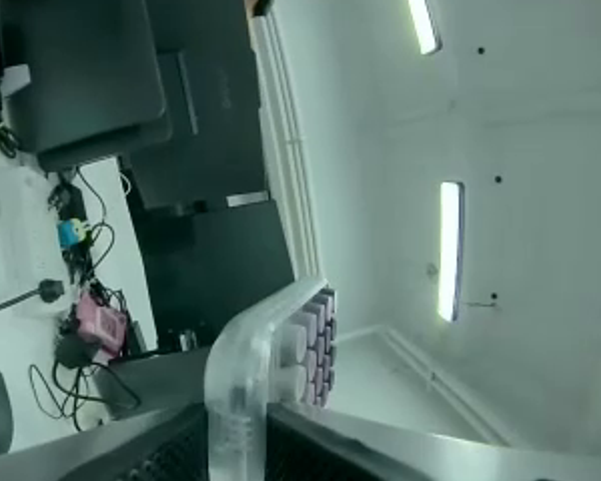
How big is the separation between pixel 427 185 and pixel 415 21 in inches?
64.81

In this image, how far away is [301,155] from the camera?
316.1 centimetres

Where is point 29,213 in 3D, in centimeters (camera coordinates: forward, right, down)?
(32.0, -38.0, -4.4)

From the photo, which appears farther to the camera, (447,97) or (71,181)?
(447,97)

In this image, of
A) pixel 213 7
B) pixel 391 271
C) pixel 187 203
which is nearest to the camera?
pixel 213 7

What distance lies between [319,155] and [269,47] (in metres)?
1.272

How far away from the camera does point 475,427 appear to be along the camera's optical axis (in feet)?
7.816

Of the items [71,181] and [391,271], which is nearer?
[71,181]

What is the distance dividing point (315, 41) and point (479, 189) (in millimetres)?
2277

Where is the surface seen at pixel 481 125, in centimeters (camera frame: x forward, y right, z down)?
(253.6, 163.3, -100.7)

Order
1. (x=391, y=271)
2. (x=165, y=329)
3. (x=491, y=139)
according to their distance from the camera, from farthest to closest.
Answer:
(x=391, y=271)
(x=491, y=139)
(x=165, y=329)

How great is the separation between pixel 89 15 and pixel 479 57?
300.7 centimetres

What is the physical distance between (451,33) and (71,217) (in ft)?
10.805

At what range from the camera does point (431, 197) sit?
3259 millimetres

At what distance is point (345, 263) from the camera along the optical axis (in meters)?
3.646

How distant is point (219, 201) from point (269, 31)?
295.6cm

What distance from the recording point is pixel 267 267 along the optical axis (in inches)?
29.63

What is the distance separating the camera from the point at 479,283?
114.26 inches

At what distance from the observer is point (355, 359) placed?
11.757 ft

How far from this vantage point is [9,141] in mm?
294

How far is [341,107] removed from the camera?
333.1 centimetres

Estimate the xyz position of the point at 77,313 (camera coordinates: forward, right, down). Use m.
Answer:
(0.416, -0.376, 0.126)
